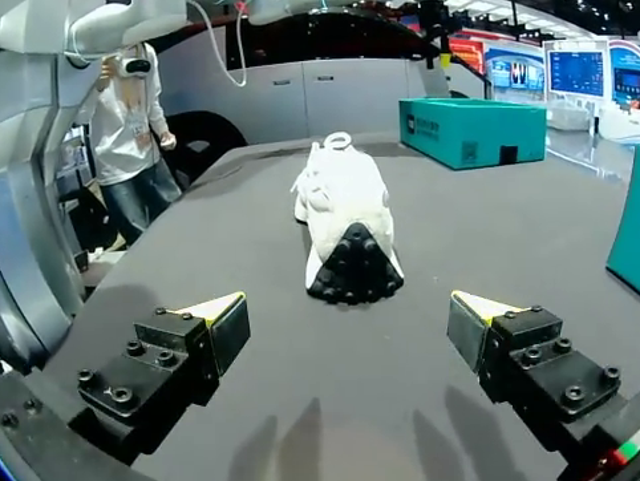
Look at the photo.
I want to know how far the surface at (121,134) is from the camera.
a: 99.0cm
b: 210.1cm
a: 99.0cm
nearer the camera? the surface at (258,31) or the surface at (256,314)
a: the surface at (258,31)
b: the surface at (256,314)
b: the surface at (256,314)
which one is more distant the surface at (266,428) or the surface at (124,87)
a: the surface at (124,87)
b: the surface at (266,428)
a: the surface at (124,87)
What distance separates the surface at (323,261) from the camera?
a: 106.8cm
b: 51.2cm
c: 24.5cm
c: 24.5cm
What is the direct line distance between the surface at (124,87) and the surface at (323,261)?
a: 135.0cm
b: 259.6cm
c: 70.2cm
a: 135.0cm
